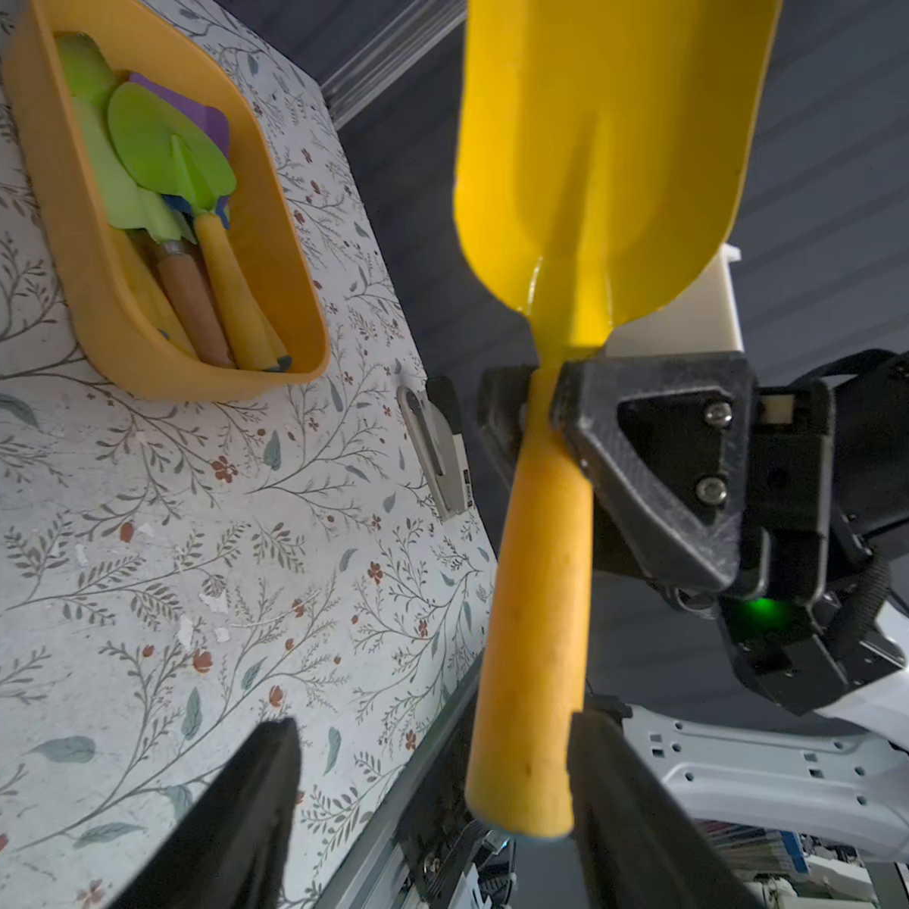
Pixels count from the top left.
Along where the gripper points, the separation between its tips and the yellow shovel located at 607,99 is 9 cm.
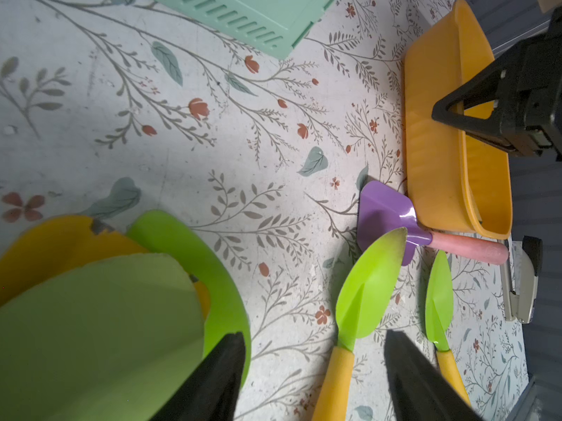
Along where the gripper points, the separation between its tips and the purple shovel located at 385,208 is 15 cm.
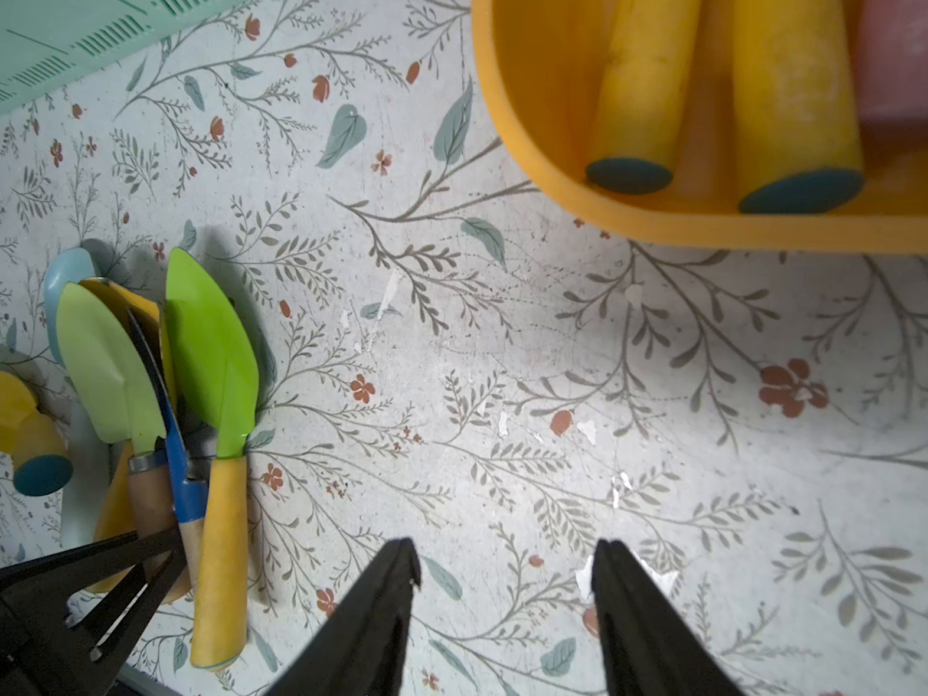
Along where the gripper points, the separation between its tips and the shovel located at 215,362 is 13 cm.
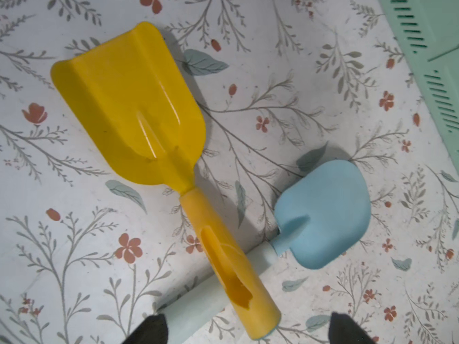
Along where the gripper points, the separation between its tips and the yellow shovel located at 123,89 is 10 cm.
